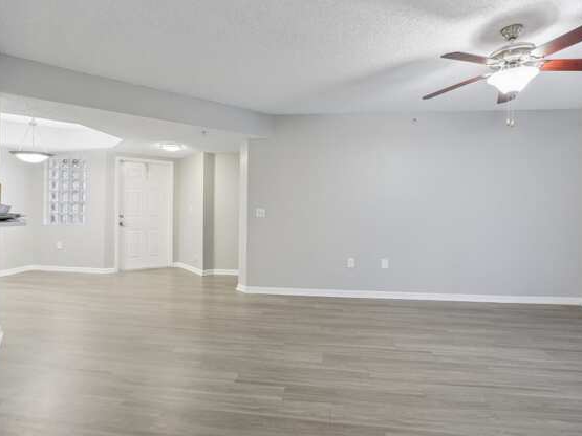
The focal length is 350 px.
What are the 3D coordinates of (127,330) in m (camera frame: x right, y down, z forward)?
(-1.62, 1.11, 3.40)

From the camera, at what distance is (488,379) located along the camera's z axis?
252 cm

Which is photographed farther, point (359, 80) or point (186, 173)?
point (186, 173)

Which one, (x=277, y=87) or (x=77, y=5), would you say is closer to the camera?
(x=77, y=5)

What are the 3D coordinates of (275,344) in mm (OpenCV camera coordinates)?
(-143, 1132, 3120)

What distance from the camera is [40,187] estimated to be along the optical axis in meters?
6.50

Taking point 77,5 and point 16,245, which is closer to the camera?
point 77,5

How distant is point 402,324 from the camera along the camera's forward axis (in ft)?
12.3

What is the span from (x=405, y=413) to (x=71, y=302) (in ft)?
13.7

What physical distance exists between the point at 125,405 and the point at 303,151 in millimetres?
3753

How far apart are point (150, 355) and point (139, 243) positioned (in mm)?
4492

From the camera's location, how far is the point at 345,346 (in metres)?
3.09

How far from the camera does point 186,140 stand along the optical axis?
5245 mm

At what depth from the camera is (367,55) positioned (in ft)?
9.65

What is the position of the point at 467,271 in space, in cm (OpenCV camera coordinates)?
(237, 73, 477)

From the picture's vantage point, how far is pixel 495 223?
4733 millimetres

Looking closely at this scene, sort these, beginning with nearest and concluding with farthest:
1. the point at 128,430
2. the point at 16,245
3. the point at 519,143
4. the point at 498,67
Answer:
the point at 128,430, the point at 498,67, the point at 519,143, the point at 16,245

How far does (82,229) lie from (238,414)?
5.85 metres

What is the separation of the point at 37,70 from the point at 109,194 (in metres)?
3.73

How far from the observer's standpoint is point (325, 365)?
107 inches

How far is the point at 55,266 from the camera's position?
21.4ft

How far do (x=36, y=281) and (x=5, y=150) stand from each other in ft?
8.28

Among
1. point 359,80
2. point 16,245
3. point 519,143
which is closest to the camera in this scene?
point 359,80
